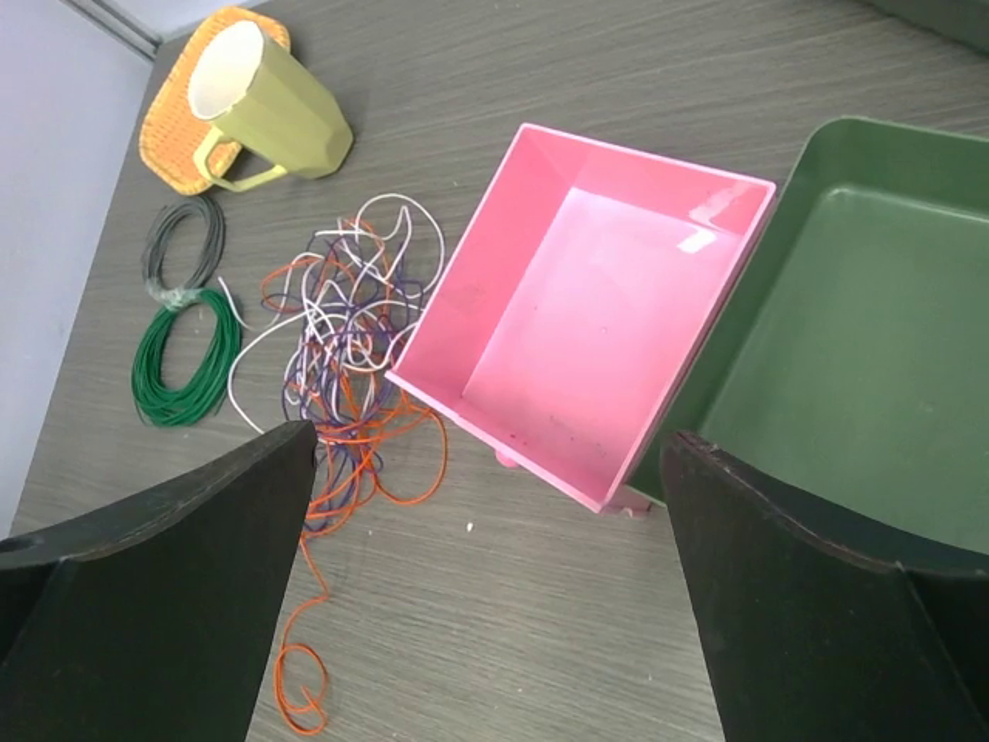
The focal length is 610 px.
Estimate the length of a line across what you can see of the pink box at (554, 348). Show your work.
Real size ~ 17.1 cm
Opposite edges: (508, 462), (634, 151)
Apparent size = sqrt((634 - 508)**2 + (462 - 151)**2) = 336 px
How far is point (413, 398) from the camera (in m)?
0.426
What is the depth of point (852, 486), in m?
0.284
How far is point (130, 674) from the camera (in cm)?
7.6
